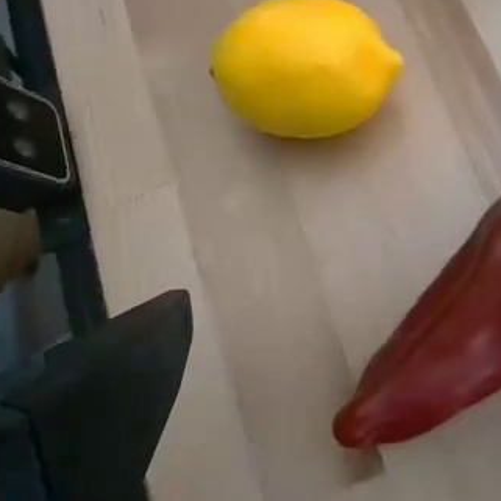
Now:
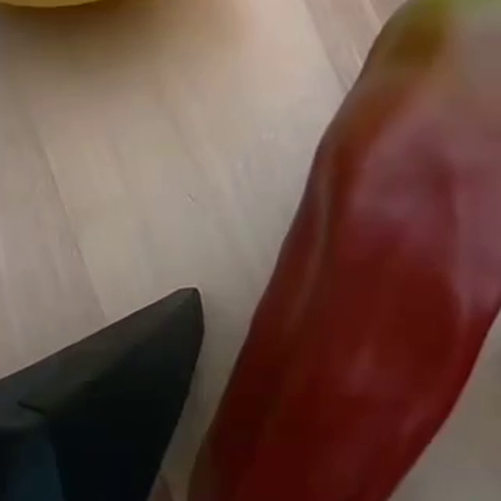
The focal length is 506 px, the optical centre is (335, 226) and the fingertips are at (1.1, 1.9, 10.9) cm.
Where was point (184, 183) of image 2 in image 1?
[381, 236]
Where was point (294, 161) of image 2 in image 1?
[449, 226]
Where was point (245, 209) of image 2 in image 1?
[417, 252]
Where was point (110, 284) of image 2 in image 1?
[337, 291]
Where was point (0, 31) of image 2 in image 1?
[273, 151]
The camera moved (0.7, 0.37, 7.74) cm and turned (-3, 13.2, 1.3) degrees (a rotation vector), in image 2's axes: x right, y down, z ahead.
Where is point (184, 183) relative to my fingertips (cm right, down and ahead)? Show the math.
Same point in image 1: (381, 236)
Lens distortion: small
With the camera's turn undone = (381, 236) rotated by (3, -13.2, -1.3) degrees = (264, 210)
Shift in x = 264 - 184 = 80 px
Pixels from centre = 264 - 335 = -71 px
Depth = (focal length × move right - pixels from centre × move ahead) / shift = (506 × 0.7 - (-71) × 7.74) / 80 = (354.2 - (-549.54)) / 80 = 903.74 / 80 = 11.3 cm
Right of the camera = (x - centre x) × depth / focal length = (184 - 335) × 11.3 / 506 = -3.4 cm
Down from the camera = (y - centre y) × depth / focal length = (183 - 226) × 11.3 / 506 = -1.0 cm
From the fingertips = (right, down, depth) - fingertips = (-3.4, -1.0, 11.3) - (1.1, 1.9, 10.9) = (-4.5, -2.9, 0.4) cm
Between the fingers? no
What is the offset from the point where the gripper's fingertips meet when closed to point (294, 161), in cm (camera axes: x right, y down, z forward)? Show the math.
Same point in image 1: (449, 226)
Lens distortion: small
With the camera's turn undone = (449, 226) rotated by (3, -13.2, -1.3) degrees = (330, 198)
Shift in y = 198 - 161 = 37 px
Pixels from centre = 198 - 226 = -28 px
Depth = (focal length × move down - pixels from centre × move ahead) / shift = (506 × 0.37 - (-28) × 7.74) / 37 = (187.22 - (-216.72)) / 37 = 403.94 / 37 = 10.9 cm
Right of the camera = (x - centre x) × depth / focal length = (294 - 335) × 10.9 / 506 = -0.9 cm
Down from the camera = (y - centre y) × depth / focal length = (161 - 226) × 10.9 / 506 = -1.4 cm
From the fingertips = (right, down, depth) - fingertips = (-0.9, -1.4, 10.9) - (1.1, 1.9, 10.9) = (-2.0, -3.3, 0.0) cm
Between the fingers? no
